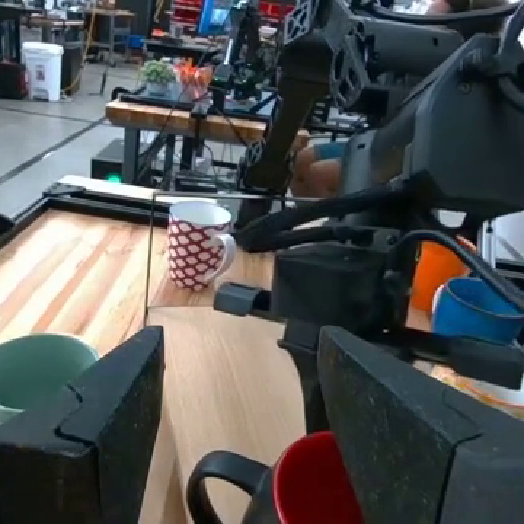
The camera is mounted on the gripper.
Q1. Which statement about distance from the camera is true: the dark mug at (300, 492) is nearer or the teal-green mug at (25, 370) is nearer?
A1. the dark mug is nearer

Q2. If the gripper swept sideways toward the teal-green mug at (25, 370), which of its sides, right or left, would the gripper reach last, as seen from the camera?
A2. left

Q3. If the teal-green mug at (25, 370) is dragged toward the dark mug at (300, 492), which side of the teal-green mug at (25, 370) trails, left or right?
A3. left

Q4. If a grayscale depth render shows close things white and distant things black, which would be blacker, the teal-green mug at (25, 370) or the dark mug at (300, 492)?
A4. the teal-green mug

